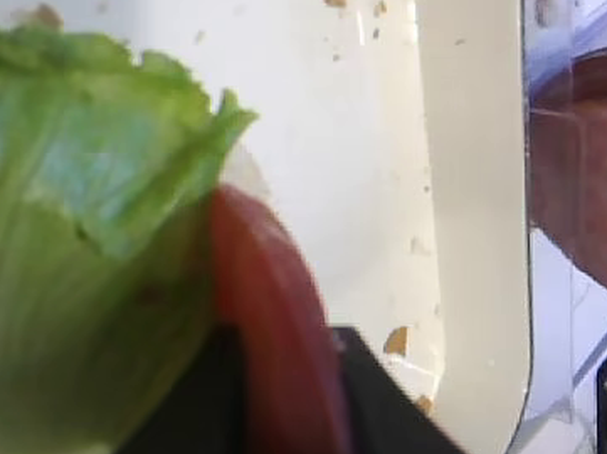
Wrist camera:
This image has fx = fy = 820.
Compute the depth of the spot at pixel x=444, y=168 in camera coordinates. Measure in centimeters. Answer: Depth: 22.7 centimeters.
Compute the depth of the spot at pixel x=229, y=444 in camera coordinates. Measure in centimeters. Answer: Depth: 8.8 centimeters.
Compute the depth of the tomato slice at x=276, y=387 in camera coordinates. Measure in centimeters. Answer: Depth: 9.6 centimeters.
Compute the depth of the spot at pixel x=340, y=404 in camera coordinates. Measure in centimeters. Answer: Depth: 9.3 centimeters.
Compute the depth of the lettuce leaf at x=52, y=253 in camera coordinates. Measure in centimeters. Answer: Depth: 10.8 centimeters.
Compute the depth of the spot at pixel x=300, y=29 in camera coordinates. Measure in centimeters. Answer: Depth: 17.4 centimeters.
